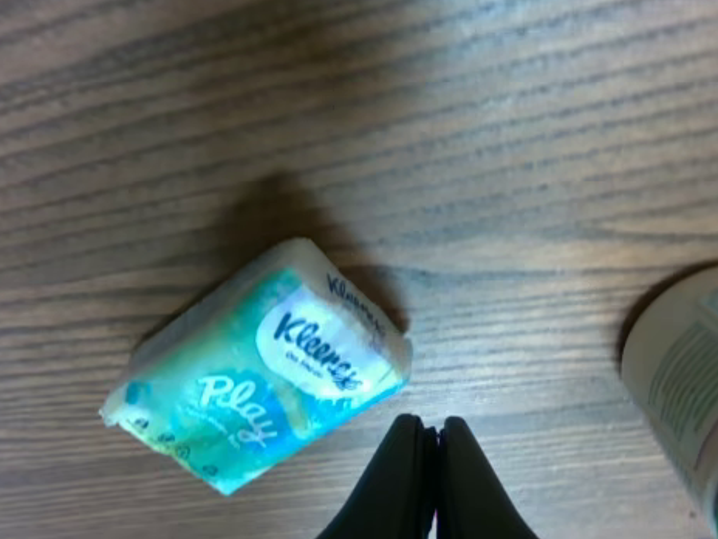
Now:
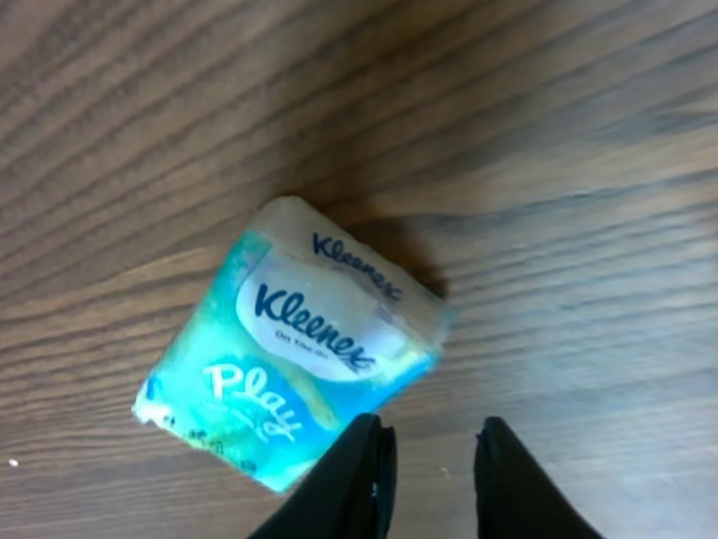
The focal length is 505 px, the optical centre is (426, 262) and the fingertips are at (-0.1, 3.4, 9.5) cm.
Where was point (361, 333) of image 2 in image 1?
[357, 360]
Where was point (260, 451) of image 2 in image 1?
[226, 456]
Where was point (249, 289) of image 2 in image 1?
[274, 316]
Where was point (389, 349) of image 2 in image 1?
[375, 374]
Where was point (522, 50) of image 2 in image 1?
[506, 166]
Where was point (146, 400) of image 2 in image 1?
[124, 403]
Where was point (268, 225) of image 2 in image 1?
[296, 263]
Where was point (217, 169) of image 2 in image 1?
[233, 202]
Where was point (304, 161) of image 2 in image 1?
[316, 210]
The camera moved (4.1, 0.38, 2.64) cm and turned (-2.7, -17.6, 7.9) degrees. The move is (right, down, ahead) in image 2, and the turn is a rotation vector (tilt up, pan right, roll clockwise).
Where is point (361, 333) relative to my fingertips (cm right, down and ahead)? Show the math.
Same point in image 1: (357, 360)
Lens distortion: small
With the camera's turn undone = (357, 360) rotated by (2.7, 17.6, -7.9) degrees = (525, 334)
Parallax in x = 525 - 361 = 164 px
Pixels from centre = 525 - 426 = 99 px
Depth = (focal length * move right - pixels from centre * move ahead) / parallax = (505 * 4.1 - 99 * 2.64) / 164 = (2070.5 - 261.36) / 164 = 1809.14 / 164 = 11.0 cm
Right of the camera = (x - centre x) * depth / focal length = (361 - 426) * 11.0 / 505 = -1.4 cm
Down from the camera = (y - centre y) * depth / focal length = (333 - 262) * 11.0 / 505 = 1.5 cm
Offset = (right, down, depth) - fingertips = (-1.4, 1.5, 11.0) - (-0.1, 3.4, 9.5) = (-1.3, -1.9, 1.5) cm
Is that point where the fingertips would close? no
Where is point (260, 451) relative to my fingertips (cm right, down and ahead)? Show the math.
Same point in image 1: (226, 456)
Lens distortion: small
With the camera's turn undone = (226, 456) rotated by (2.7, 17.6, -7.9) degrees = (416, 432)
Parallax in x = 416 - 260 = 156 px
Pixels from centre = 416 - 426 = -10 px
Depth = (focal length * move right - pixels from centre * move ahead) / parallax = (505 * 4.1 - (-10) * 2.64) / 156 = (2070.5 - (-26.4)) / 156 = 2096.9 / 156 = 13.4 cm
Right of the camera = (x - centre x) * depth / focal length = (260 - 426) * 13.4 / 505 = -4.4 cm
Down from the camera = (y - centre y) * depth / focal length = (451 - 262) * 13.4 / 505 = 5.0 cm
Offset = (right, down, depth) - fingertips = (-4.4, 5.0, 13.4) - (-0.1, 3.4, 9.5) = (-4.3, 1.6, 3.9) cm
Is that point where the fingertips would close? no
